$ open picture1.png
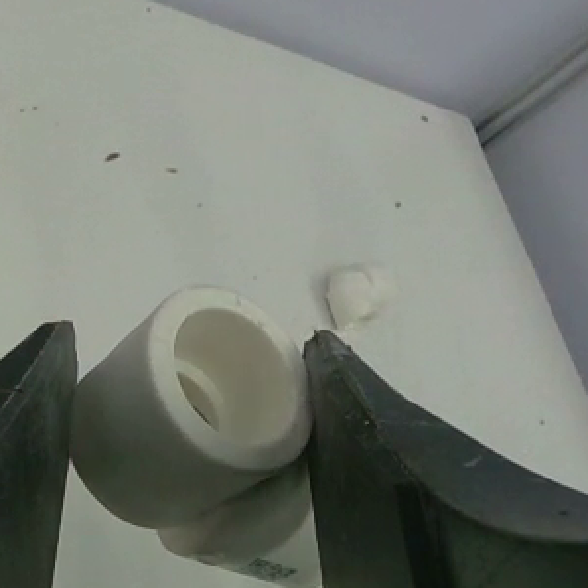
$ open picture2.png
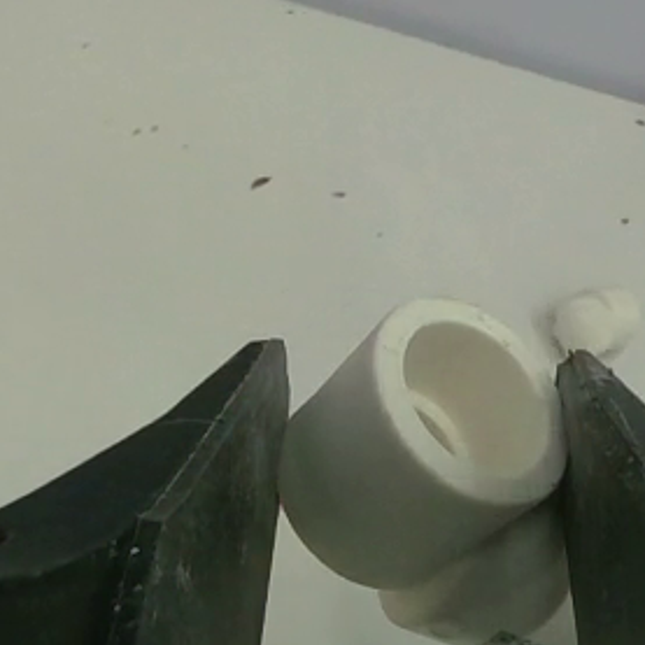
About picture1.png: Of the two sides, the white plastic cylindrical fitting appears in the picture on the left.
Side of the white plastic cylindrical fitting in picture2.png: right.
